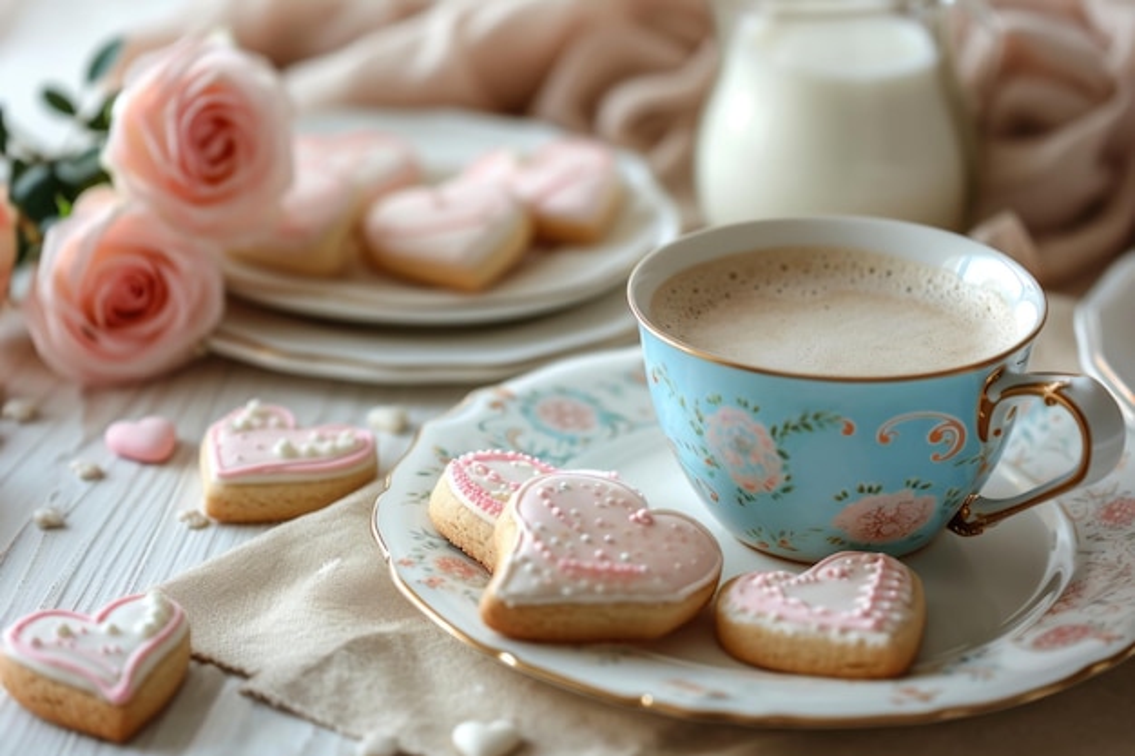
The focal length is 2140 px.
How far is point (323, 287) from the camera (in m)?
0.662
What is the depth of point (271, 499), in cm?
55.8
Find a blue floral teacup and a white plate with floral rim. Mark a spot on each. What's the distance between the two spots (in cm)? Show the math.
Blue floral teacup: pixel (856, 403), depth ≈ 48.9 cm
White plate with floral rim: pixel (519, 287), depth ≈ 67.1 cm
Offset in the image plane ≈ 8.8 cm
Depth offset = 67.1 - 48.9 = 18.2 cm
Distance = sqrt(offset in the image plane^2 + depth offset^2) = sqrt(8.8^2 + 18.2^2) = 20.2 cm
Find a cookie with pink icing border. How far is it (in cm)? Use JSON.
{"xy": [595, 562], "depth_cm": 48.0}
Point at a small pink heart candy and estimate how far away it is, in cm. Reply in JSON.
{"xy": [142, 439], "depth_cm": 59.3}
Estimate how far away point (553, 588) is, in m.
0.474
